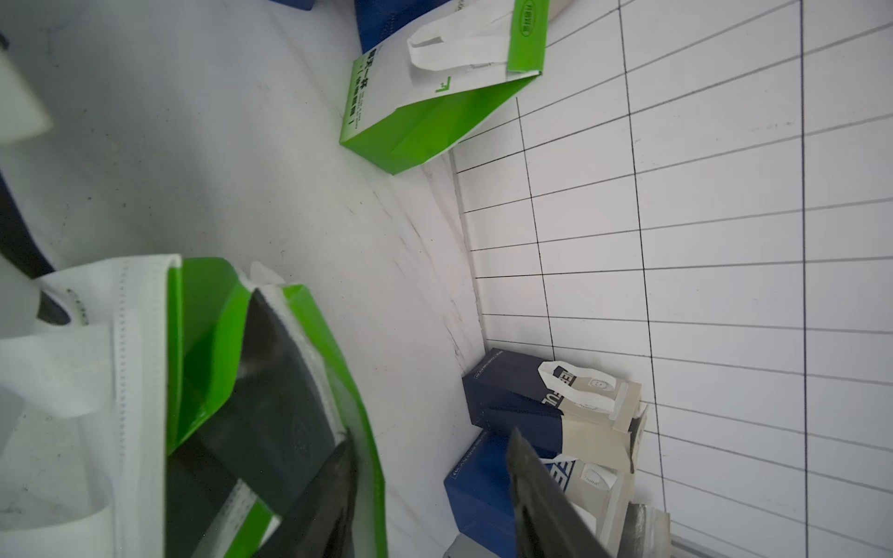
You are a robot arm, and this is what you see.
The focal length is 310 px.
How far must the end effector move forward until its tips are level with the white handle at (x=469, y=37), in cm? Just the number. 30.3
By how much, and which way, is the white handle at (x=469, y=37) off to the side of the gripper, in cm? right: 3.1
What's the vertical misalignment between the gripper heading and the white handle at (x=469, y=37), seen in the wrist cam, in cm? up: 14.8
